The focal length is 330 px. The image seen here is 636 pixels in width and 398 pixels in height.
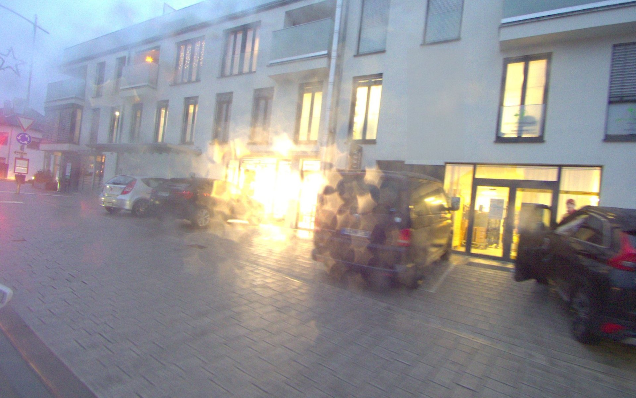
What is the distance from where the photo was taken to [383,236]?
5.22 metres

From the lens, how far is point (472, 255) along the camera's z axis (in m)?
10.00

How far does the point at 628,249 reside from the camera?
3.61 metres

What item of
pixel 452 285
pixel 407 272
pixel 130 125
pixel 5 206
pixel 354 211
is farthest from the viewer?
pixel 130 125

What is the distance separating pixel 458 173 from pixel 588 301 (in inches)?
273

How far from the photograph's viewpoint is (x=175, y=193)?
9.67m

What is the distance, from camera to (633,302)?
3470 millimetres

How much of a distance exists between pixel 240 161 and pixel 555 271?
1253 centimetres

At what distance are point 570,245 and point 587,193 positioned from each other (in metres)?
4.53

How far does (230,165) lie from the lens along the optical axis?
15.8 meters

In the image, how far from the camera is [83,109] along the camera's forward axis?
76.2 feet

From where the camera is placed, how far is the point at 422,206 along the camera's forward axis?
5.09 meters

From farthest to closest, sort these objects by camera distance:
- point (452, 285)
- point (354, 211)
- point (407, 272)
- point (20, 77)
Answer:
point (20, 77)
point (452, 285)
point (354, 211)
point (407, 272)

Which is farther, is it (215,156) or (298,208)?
(215,156)

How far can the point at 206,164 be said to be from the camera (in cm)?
1624

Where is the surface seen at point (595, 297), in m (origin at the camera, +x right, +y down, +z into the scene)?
(3.25, 1.01, 3.85)

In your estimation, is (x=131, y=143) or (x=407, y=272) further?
(x=131, y=143)

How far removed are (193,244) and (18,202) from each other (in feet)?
31.8

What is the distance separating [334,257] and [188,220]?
643cm

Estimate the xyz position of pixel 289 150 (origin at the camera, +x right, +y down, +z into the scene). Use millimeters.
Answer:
(-1248, -2319, 13630)

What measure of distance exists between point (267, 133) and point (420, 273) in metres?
10.5

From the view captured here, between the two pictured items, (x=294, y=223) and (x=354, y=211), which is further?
(x=294, y=223)

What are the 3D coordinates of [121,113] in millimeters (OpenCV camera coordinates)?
(-12535, -5704, 20643)
